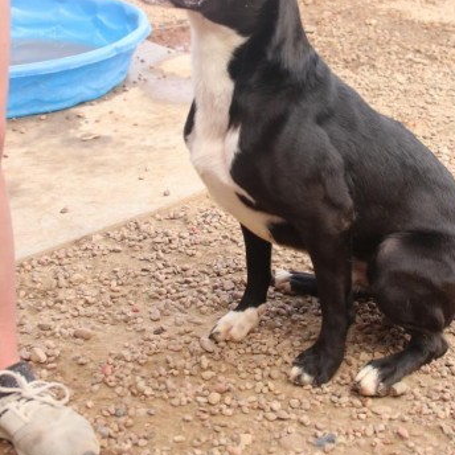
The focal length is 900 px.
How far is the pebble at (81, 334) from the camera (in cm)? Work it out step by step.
Endpoints: (73, 331), (92, 336)
Real size ≈ 6.7 cm
Size in the image = √((92 - 73)² + (336 - 331)²) = 20 px
Distance = focal length × real size / size in the image = 900 × 6.7 / 20 = 301.5 cm
